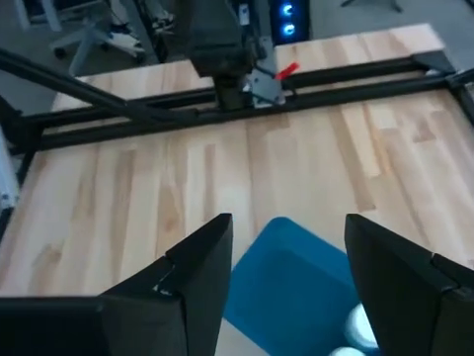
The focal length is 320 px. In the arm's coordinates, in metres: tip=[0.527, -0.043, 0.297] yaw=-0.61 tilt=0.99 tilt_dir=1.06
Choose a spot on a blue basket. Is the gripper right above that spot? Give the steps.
Blue basket: at (292, 297)
Where the gripper would land: (314, 353)
Error right in the image ≈ -0.020 m
Error up in the image ≈ 0.060 m
Image right, in the arm's axes = (cos(yaw), sin(yaw)) = (cos(-0.61), sin(-0.61)) = (0.820, -0.573)
Image up, in the arm's axes = (-sin(yaw), cos(yaw)) = (0.573, 0.820)
Move = error right × image right + error up × image up = -0.020 × (0.820, -0.573) + 0.060 × (0.573, 0.820) = (0.018, 0.061) m
Target = tip + move = (0.527, -0.043) + (0.018, 0.061) = (0.545, 0.018) m
Length of the move = √(0.018² + 0.061²) = 0.064 m
Lined up (within 0.02 m)? 0.064 ≥ 0.02, so no
